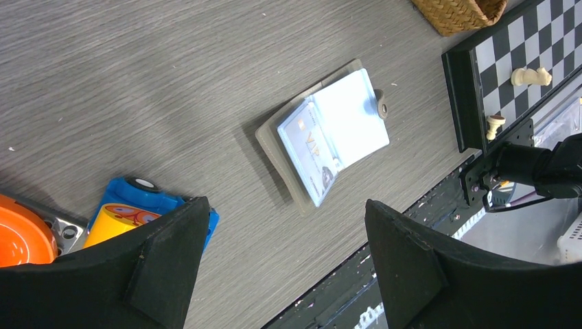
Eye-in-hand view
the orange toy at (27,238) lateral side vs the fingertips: left
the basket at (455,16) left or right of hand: right
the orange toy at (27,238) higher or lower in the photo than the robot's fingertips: lower
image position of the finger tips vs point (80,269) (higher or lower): higher
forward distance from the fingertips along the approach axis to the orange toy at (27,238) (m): 0.010
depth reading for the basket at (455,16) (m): 0.341
